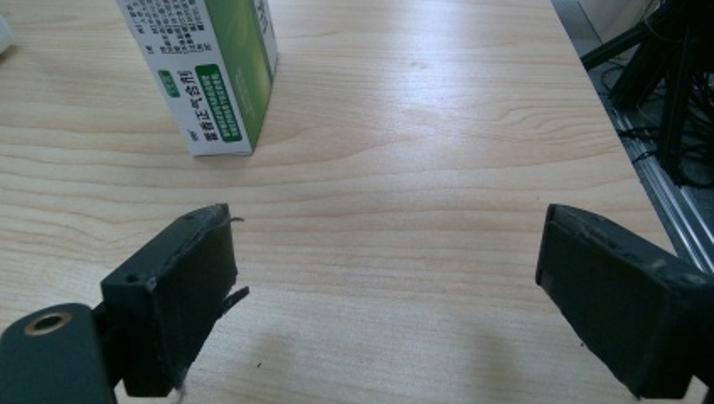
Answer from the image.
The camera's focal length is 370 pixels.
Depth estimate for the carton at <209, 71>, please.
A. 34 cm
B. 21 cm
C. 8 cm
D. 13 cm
D
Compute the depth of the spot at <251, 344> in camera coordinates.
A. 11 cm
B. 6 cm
A
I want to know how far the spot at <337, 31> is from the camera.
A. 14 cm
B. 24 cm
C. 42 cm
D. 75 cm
B
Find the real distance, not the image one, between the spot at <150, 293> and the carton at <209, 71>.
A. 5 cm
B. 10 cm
B
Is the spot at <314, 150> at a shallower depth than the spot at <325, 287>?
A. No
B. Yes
A
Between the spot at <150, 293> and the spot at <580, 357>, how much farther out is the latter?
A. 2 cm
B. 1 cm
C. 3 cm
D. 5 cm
D
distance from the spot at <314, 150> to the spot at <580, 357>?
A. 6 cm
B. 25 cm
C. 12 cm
C
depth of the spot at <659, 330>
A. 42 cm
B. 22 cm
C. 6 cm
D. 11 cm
C
